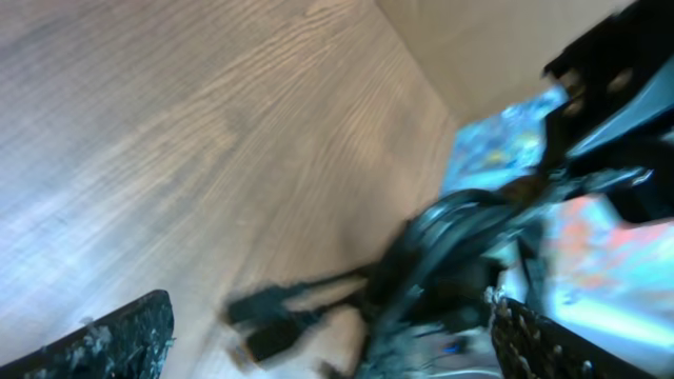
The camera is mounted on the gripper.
Seen from the camera, which is farther off, pixel 300,55 or pixel 159,210? Answer in a sentence. Pixel 300,55 is further away.
Seen from the camera, which is farther off, pixel 503,90 or pixel 519,171? Answer in a sentence. Pixel 519,171 is further away.
Seen from the camera, which is farther off, pixel 582,174 or pixel 532,357? Answer in a sentence. Pixel 582,174 is further away.
Estimate depth: pixel 296,168. Tell me briefly. Looks like 46.7 cm.
What's the spatial distance between pixel 159,210 and pixel 582,174? Tell me briefly. Estimated: 33.7 cm.
Tell me how far it is between pixel 532,357 and pixel 296,168. Tell me briefly. About 40.8 cm, straight-line.
